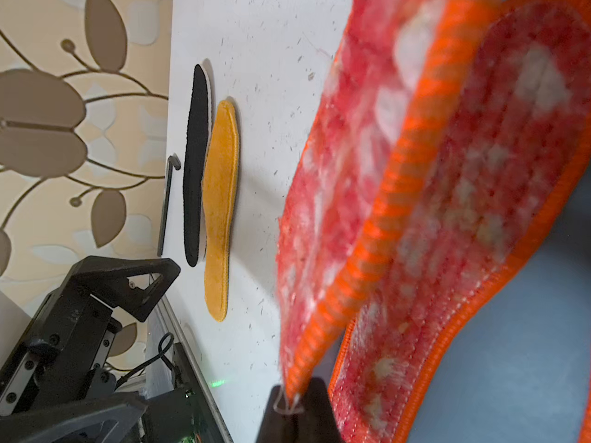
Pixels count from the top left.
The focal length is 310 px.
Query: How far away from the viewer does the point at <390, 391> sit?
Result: Roughly 16.6 cm from the viewpoint.
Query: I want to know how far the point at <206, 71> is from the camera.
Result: Roughly 34.2 cm from the viewpoint.
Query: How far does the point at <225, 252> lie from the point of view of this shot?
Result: 32.2 cm, roughly.
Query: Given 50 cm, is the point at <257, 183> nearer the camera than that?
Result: Yep
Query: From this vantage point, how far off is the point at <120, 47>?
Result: It's about 51.1 cm away.
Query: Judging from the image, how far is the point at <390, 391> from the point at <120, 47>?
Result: Looks like 59.8 cm.
